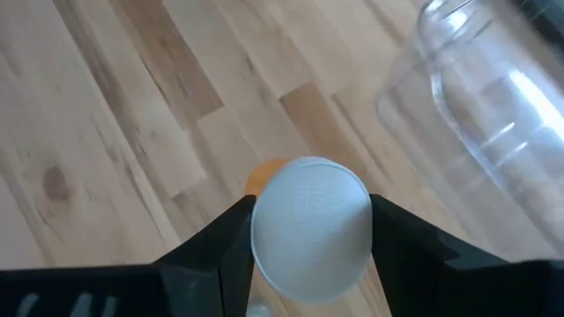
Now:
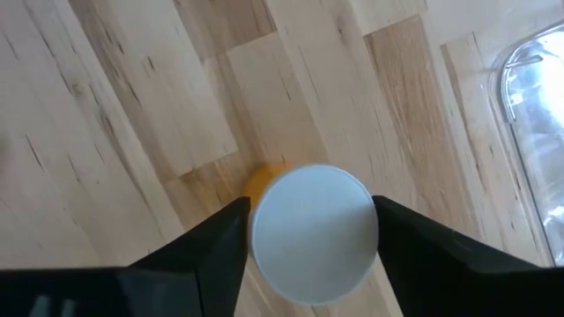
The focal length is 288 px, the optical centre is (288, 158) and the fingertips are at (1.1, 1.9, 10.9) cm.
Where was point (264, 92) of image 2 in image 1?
[221, 140]
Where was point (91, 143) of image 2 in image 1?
[120, 186]
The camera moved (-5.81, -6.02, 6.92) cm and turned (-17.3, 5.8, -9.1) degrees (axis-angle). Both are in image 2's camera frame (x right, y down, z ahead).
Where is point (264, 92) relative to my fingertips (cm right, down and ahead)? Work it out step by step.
In image 1: (221, 140)
Lens distortion: small
Corrected for the turn = (221, 140) rotated by (17.3, -5.8, 9.1) degrees = (194, 32)
Shift in x = 194 − 264 = -70 px
Pixels from centre = 194 − 288 = -94 px
Depth = (focal length × move right − pixels from centre × move ahead) / shift = (288 × (-5.81) − (-94) × 6.92) / (-70) = (-1673.28 − (-650.48)) / (-70) = -1022.8 / (-70) = 14.6 cm
Right of the camera = (x − centre x) × depth / focal length = (264 − 288) × 14.6 / 288 = -1.2 cm
Down from the camera = (y − centre y) × depth / focal length = (92 − 158) × 14.6 / 288 = -3.3 cm
From the fingertips = (right, down, depth) − fingertips = (-1.2, -3.3, 14.6) − (1.1, 1.9, 10.9) = (-2.3, -5.2, 3.7) cm
Between the fingers? no
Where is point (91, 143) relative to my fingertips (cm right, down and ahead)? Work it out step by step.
In image 1: (120, 186)
Lens distortion: small
Corrected for the turn = (120, 186) rotated by (17.3, -5.8, 9.1) degrees = (77, 65)
Shift in y = 65 − 143 = -78 px
Pixels from centre = 65 − 158 = -93 px
Depth = (focal length × move down − pixels from centre × move ahead) / shift = (288 × (-6.02) − (-93) × 6.92) / (-78) = (-1733.76 − (-643.56)) / (-78) = -1090.2 / (-78) = 14.0 cm
Right of the camera = (x − centre x) × depth / focal length = (91 − 288) × 14.0 / 288 = -9.6 cm
Down from the camera = (y − centre y) × depth / focal length = (143 − 158) × 14.0 / 288 = -0.7 cm
From the fingertips = (right, down, depth) − fingertips = (-9.6, -0.7, 14.0) − (1.1, 1.9, 10.9) = (-10.7, -2.6, 3.1) cm
Between the fingers? no
